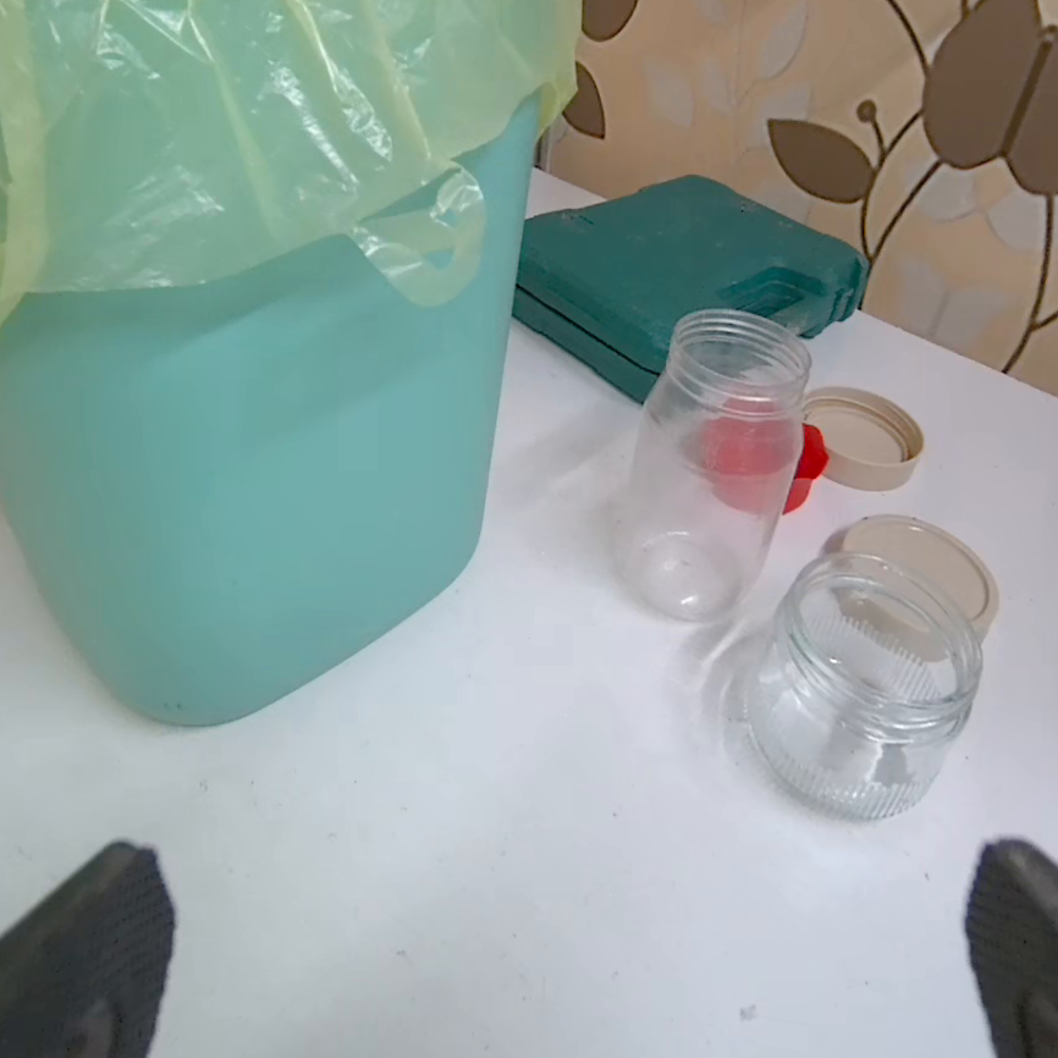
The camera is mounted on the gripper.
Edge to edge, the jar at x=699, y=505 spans 7.0 cm.
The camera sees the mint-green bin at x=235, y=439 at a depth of 24.9 cm.
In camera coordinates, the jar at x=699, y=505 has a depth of 36.6 cm.
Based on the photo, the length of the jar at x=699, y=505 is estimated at 14.1 cm.
